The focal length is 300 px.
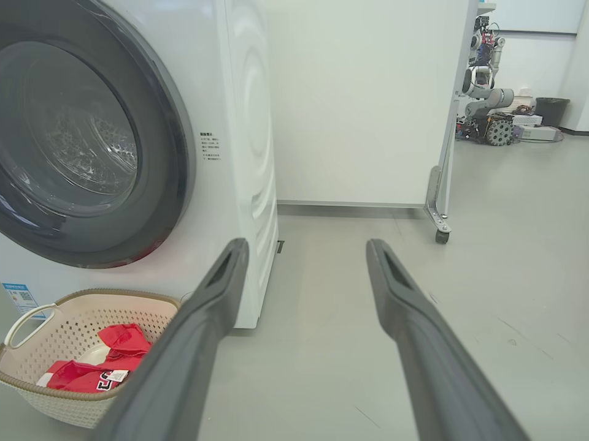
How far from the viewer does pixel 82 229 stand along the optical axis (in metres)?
0.568

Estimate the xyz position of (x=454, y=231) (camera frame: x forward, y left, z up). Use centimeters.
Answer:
(112.2, -59.7, -4.0)

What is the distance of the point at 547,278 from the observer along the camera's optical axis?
839 mm

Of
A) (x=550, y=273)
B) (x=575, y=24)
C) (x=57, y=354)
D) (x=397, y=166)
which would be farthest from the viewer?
(x=575, y=24)

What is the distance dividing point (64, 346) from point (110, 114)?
484 mm

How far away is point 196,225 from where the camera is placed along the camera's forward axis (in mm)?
561

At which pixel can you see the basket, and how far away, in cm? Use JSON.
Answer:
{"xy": [56, 405], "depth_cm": 44.4}

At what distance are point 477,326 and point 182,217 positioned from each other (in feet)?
2.335

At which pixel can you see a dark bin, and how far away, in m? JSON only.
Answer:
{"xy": [546, 111], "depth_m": 2.759}

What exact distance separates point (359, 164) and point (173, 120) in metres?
0.826

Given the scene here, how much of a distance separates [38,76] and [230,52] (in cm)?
31.6

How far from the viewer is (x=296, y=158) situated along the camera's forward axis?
3.853 ft

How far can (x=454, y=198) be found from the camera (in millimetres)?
1400

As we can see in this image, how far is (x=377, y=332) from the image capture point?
0.697 meters

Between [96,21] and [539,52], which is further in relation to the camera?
[539,52]

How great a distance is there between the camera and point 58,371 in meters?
0.501

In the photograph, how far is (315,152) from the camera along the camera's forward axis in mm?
1157

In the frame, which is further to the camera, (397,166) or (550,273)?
(397,166)

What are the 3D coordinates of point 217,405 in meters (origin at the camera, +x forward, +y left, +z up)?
(0.544, 0.149, -0.355)
